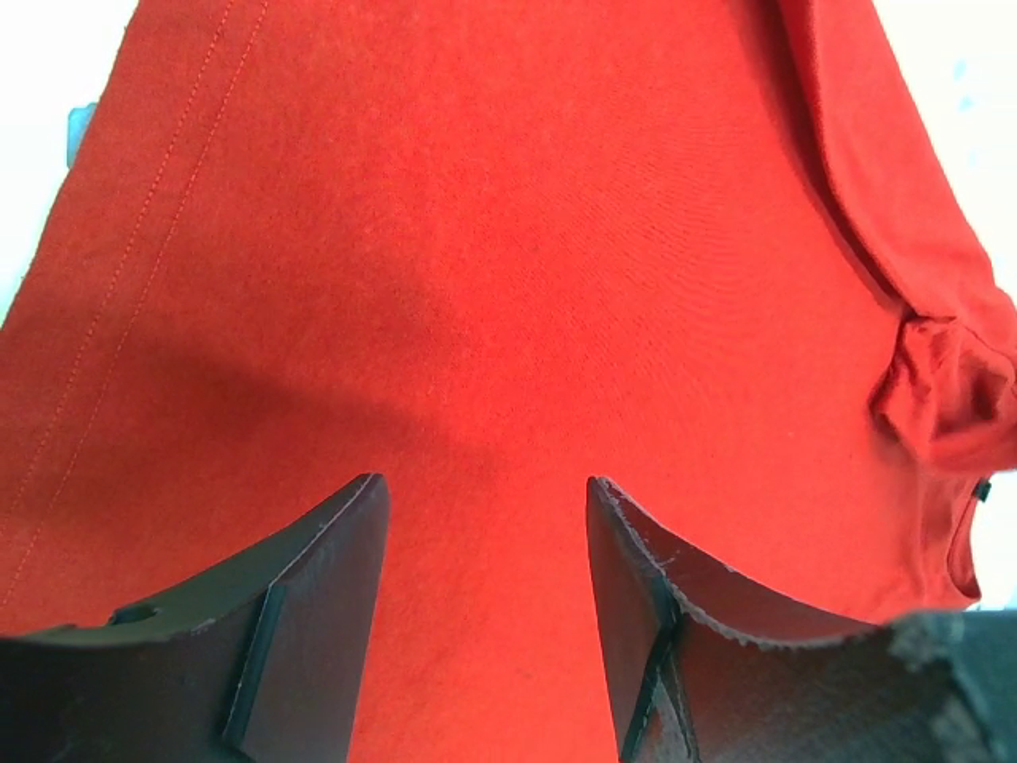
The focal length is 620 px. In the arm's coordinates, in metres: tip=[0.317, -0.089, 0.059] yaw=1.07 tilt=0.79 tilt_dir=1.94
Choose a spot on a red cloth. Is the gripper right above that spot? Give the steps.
Red cloth: pixel (493, 255)
Spot straight below the gripper: (398, 428)
Offset right in the picture: about 0.033 m
Offset up in the picture: about 0.051 m
Picture right, in the arm's axes = (cos(yaw), sin(yaw)) = (cos(1.07), sin(1.07)) = (0.480, 0.877)
Picture up, in the arm's axes = (-sin(yaw), cos(yaw)) = (-0.877, 0.480)
Move = offset right * picture right + offset up * picture up = 0.033 * (0.480, 0.877) + 0.051 * (-0.877, 0.480) = (-0.029, 0.053) m
Goal = tip + move = (0.317, -0.089) + (-0.029, 0.053) = (0.288, -0.036) m
Distance to move = sqrt((-0.029)^2 + 0.053^2) = 0.060 m
Lined up (within 0.02 m)? 0.060 >= 0.02, so no
